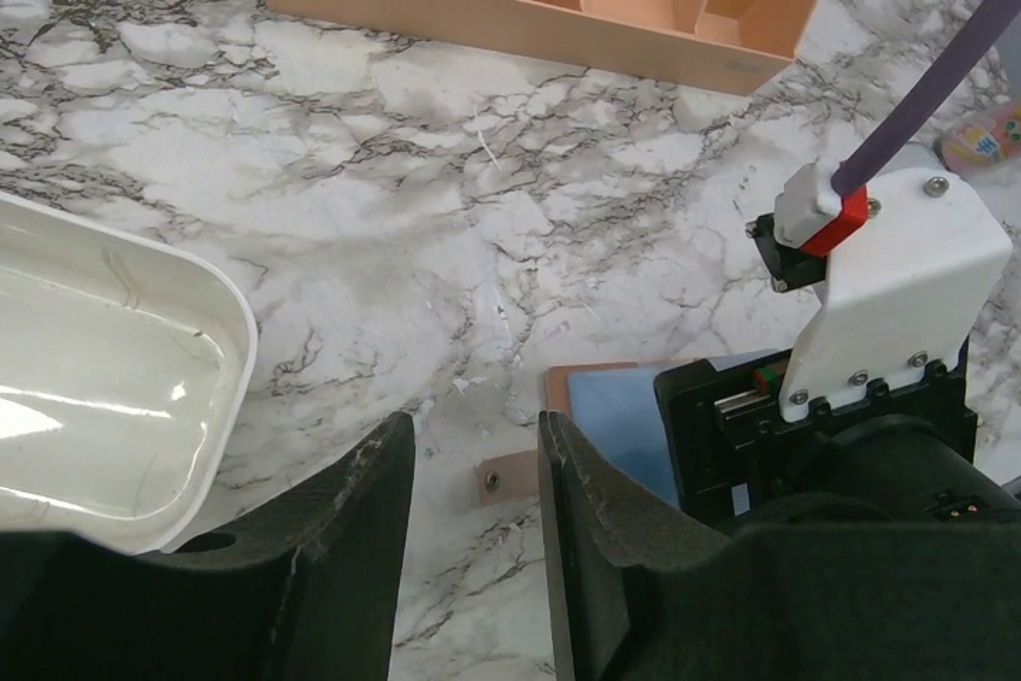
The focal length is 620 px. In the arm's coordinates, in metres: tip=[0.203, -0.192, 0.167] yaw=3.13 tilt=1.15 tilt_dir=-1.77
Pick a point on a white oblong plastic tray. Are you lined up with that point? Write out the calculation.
White oblong plastic tray: at (80, 332)
Going straight down, the gripper lands at: (364, 462)
Offset right in the picture ≈ -0.121 m
Offset up in the picture ≈ 0.050 m
Picture right, in the arm's axes = (cos(yaw), sin(yaw)) = (cos(3.13), sin(3.13)) = (-1.000, 0.012)
Picture up, in the arm's axes = (-sin(yaw), cos(yaw)) = (-0.012, -1.000)
Move = offset right × picture right + offset up × picture up = -0.121 × (-1.000, 0.012) + 0.050 × (-0.012, -1.000) = (0.120, -0.051) m
Target = tip + move = (0.203, -0.192) + (0.120, -0.051) = (0.323, -0.243) m
Distance to move = √(0.120² + (-0.051)²) = 0.130 m
Lined up (within 0.02 m)? 0.130 ≥ 0.02, so no
